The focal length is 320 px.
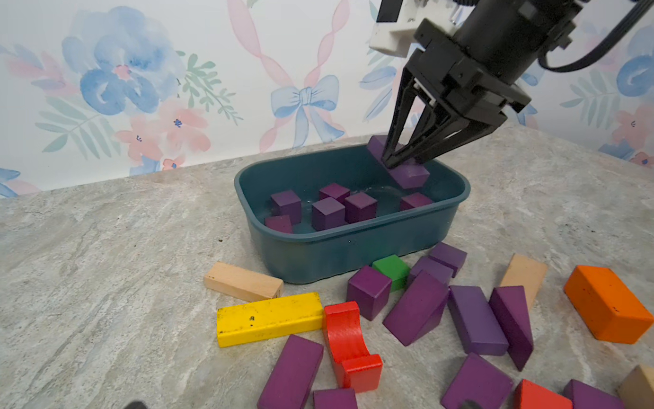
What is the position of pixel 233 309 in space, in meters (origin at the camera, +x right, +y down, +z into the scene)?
(-0.080, 0.085, 0.261)

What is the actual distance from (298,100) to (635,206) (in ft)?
1.73

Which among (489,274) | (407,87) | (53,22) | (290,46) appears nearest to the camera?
(407,87)

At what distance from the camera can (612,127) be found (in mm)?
656

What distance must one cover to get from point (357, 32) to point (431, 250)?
430mm

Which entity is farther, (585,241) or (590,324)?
(585,241)

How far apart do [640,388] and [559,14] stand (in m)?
0.24

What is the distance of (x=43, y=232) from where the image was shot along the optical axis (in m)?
0.36

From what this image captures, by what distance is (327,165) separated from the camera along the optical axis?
1.402 ft

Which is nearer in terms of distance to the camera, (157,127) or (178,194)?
(178,194)

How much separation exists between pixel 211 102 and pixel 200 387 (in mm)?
448

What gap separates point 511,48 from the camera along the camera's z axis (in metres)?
0.24

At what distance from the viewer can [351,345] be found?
0.24 metres

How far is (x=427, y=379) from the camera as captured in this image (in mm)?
236

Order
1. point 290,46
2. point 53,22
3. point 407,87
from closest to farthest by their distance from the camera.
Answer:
point 407,87
point 53,22
point 290,46

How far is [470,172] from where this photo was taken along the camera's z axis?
534mm

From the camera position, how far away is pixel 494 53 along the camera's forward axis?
0.24m

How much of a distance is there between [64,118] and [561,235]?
68.9 cm

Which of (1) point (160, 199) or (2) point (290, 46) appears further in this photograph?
(2) point (290, 46)

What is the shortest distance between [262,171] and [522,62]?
26.7cm

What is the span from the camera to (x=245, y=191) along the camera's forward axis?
36.8cm

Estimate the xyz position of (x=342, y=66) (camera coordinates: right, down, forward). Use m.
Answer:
(0.026, -0.242, 0.630)

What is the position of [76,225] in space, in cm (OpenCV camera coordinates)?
(-31.6, 2.5, 37.8)
